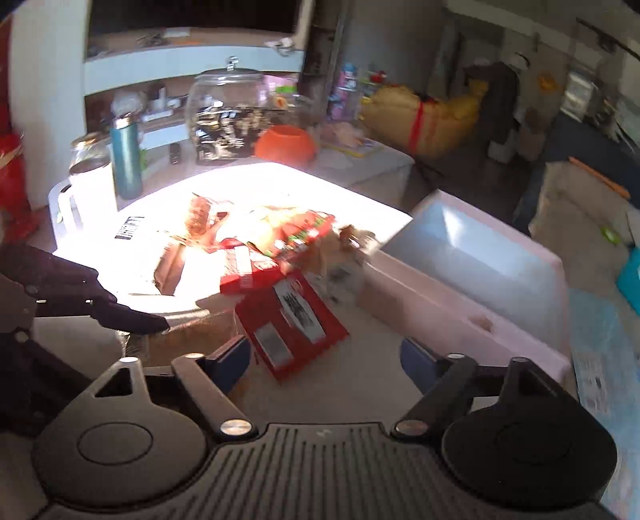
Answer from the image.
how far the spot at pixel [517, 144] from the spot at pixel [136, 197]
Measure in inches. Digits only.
124.5
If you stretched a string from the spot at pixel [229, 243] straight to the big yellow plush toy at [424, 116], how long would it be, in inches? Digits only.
64.8
